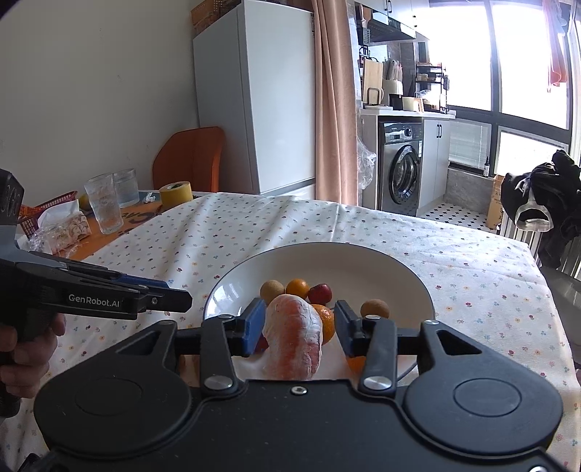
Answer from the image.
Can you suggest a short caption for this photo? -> Gripper reaching into a fruit bowl
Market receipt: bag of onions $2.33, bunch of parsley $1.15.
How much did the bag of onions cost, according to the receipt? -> $2.33
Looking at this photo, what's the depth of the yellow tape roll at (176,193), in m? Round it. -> 0.59
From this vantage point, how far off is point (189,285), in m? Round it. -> 0.33
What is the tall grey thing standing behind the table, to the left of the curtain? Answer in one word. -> Cupboard
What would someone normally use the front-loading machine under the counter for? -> Washing clothes
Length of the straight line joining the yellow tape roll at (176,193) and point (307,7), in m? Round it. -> 1.15
